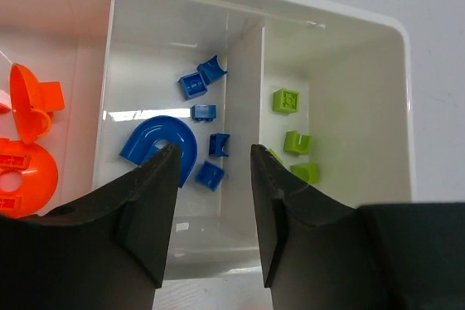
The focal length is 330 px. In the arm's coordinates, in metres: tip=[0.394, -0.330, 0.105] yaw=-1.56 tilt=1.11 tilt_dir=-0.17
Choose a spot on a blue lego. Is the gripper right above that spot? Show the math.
Blue lego: at (218, 139)
Where the gripper would land: (184, 160)
Offset right in the image: about 0.023 m
Offset up in the image: about 0.015 m
Image right, in the arm's axes = (cos(yaw), sin(yaw)) = (cos(-1.56), sin(-1.56)) = (0.011, -1.000)
Image up, in the arm's axes = (-sin(yaw), cos(yaw)) = (1.000, 0.011)
Move = offset right * image right + offset up * image up = 0.023 * (0.011, -1.000) + 0.015 * (1.000, 0.011) = (0.015, -0.023) m
New position = tip + move = (0.394, -0.330) + (0.015, -0.023) = (0.409, -0.353) m
Distance to move = sqrt(0.015^2 + (-0.023)^2) = 0.027 m
Lined up (within 0.02 m)? 0.027 >= 0.02, so no
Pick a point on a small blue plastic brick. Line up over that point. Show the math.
Small blue plastic brick: at (210, 175)
Where the gripper would land: (184, 160)
Offset right in the image: about 0.021 m
Offset up in the image: about -0.010 m
Image right, in the arm's axes = (cos(yaw), sin(yaw)) = (cos(-1.56), sin(-1.56)) = (0.011, -1.000)
Image up, in the arm's axes = (-sin(yaw), cos(yaw)) = (1.000, 0.011)
Move = offset right * image right + offset up * image up = 0.021 * (0.011, -1.000) + (-0.010) * (1.000, 0.011) = (-0.010, -0.021) m
New position = tip + move = (0.394, -0.330) + (-0.010, -0.021) = (0.384, -0.351) m
Distance to move = sqrt((-0.010)^2 + (-0.021)^2) = 0.023 m
Lined up to begin with (within 0.02 m)? 0.023 >= 0.02, so no
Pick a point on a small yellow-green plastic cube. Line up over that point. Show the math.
Small yellow-green plastic cube: at (284, 98)
Where the gripper would land: (184, 160)
Offset right in the image: about 0.080 m
Offset up in the image: about 0.050 m
Image right, in the arm's axes = (cos(yaw), sin(yaw)) = (cos(-1.56), sin(-1.56)) = (0.011, -1.000)
Image up, in the arm's axes = (-sin(yaw), cos(yaw)) = (1.000, 0.011)
Move = offset right * image right + offset up * image up = 0.080 * (0.011, -1.000) + 0.050 * (1.000, 0.011) = (0.051, -0.079) m
New position = tip + move = (0.394, -0.330) + (0.051, -0.079) = (0.445, -0.409) m
Distance to move = sqrt(0.051^2 + (-0.079)^2) = 0.094 m
Lined up to begin with (within 0.02 m)? 0.094 >= 0.02, so no
